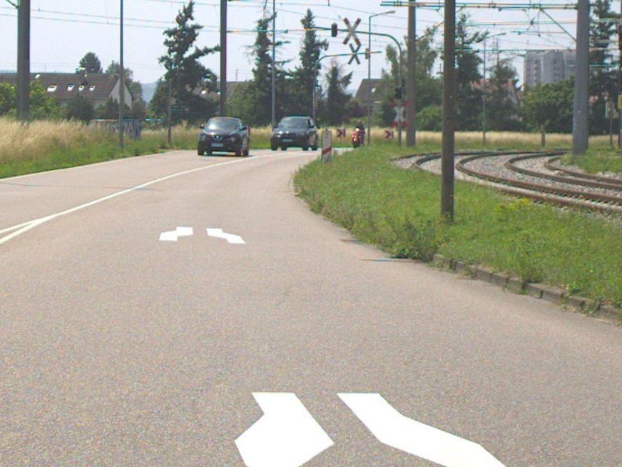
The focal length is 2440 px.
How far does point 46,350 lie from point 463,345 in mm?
3213

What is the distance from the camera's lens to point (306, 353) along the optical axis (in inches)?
697

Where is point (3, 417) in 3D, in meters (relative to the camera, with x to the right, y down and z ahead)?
(-1.72, 1.02, 13.62)

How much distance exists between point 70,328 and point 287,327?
6.12 ft

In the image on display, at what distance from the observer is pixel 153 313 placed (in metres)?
21.4

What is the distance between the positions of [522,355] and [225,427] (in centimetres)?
505

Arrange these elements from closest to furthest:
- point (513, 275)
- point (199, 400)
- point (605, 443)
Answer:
1. point (605, 443)
2. point (199, 400)
3. point (513, 275)

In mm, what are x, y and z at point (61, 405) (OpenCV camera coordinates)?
(-1445, 990, 14138)

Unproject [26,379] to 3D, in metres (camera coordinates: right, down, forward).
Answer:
(-1.81, 0.92, 15.52)

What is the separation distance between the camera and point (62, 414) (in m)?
13.7

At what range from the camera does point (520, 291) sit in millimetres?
25937

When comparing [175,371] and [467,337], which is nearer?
[175,371]

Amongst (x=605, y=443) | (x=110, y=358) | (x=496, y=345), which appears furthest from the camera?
(x=496, y=345)

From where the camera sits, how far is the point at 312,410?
14.1 m

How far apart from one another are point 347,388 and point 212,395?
1057mm

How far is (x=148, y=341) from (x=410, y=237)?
18955 millimetres

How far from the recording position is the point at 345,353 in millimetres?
17941

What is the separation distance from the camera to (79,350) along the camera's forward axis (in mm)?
17755

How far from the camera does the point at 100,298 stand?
23264 mm

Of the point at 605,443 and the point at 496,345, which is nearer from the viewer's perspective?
the point at 605,443

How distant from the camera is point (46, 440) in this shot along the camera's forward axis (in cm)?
1251

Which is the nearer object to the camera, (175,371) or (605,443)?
(605,443)

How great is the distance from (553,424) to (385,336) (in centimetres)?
559
